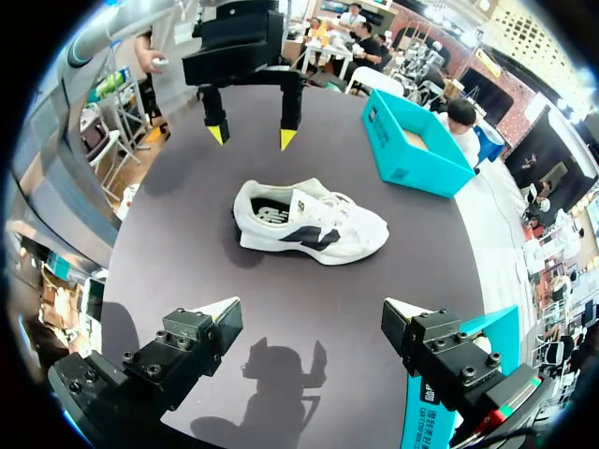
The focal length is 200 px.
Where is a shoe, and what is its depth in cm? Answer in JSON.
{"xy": [313, 220], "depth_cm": 29.6}
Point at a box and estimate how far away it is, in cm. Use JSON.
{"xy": [437, 168], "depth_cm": 44.6}
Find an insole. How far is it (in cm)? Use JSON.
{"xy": [271, 210], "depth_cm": 34.2}
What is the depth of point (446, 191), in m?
0.53
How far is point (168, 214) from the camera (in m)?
0.34
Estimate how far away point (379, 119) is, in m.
0.52
